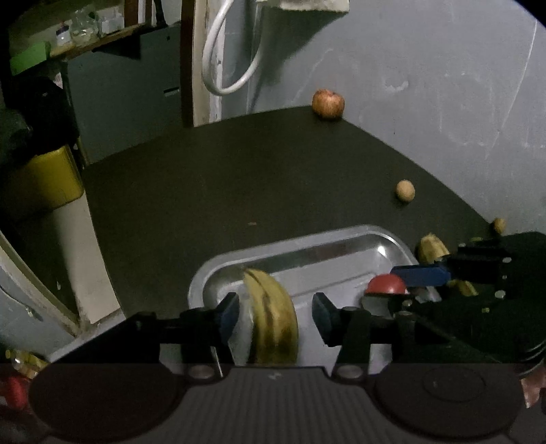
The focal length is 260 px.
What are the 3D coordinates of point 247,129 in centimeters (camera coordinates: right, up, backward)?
(-4.6, 17.0, -37.5)

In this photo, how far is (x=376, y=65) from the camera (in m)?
0.358

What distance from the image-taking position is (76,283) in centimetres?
86.4

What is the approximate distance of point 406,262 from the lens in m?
0.222

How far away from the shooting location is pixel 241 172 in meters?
0.296

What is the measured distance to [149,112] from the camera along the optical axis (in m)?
0.833

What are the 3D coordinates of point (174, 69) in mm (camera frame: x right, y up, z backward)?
(-404, 662, -780)

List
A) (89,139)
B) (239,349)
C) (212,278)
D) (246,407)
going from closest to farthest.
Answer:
(246,407) < (239,349) < (212,278) < (89,139)

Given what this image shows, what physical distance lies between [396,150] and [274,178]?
10.83 inches

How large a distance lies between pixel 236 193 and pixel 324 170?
0.125 m

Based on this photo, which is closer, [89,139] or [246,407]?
[246,407]

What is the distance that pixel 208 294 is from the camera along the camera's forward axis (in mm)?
182

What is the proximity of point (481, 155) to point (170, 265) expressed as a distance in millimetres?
461

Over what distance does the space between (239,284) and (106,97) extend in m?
0.903

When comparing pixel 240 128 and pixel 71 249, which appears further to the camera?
pixel 71 249

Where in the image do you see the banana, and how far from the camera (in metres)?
[273, 317], 0.154 metres

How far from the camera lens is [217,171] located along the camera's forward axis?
0.293 m

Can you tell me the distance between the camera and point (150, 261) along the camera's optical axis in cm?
20.1
